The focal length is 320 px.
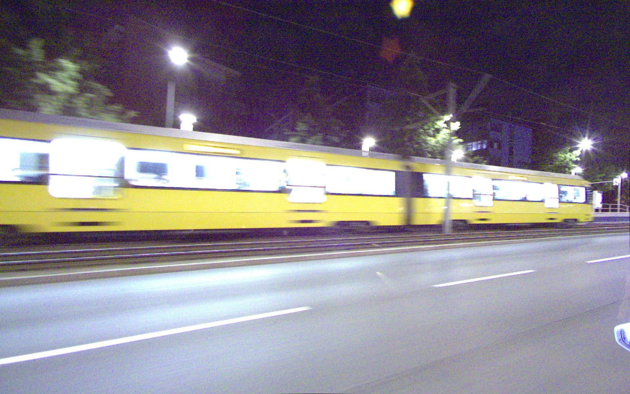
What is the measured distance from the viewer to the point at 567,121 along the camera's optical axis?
7988 centimetres

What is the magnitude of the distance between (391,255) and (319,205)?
533 cm

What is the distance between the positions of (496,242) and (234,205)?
9515mm

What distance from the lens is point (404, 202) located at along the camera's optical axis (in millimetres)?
15604

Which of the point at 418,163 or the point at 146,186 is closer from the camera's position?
the point at 146,186

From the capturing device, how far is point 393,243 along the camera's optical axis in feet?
37.1

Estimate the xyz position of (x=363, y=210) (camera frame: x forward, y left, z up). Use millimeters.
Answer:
(14389, -2045, -489)

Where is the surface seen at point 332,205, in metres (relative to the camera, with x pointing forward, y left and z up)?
(13.62, -0.62, -0.23)

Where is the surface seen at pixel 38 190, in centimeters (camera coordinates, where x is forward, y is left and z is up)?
(904, 779, 22)

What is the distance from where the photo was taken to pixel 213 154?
1144 centimetres

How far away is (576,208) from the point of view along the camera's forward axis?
930 inches

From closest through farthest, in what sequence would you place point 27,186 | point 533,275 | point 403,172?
point 533,275 → point 27,186 → point 403,172

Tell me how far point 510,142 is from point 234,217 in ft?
238

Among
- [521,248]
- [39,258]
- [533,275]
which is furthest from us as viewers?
[521,248]

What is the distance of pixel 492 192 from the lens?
18.9 meters

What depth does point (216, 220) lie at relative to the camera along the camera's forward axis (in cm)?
1136

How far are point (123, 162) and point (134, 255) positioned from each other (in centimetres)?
391

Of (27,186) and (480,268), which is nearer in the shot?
(480,268)

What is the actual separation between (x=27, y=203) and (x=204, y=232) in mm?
5642

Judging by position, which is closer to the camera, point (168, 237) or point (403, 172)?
point (168, 237)

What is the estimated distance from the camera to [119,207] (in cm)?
994

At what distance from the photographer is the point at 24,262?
661 cm

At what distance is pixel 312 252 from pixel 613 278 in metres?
6.32
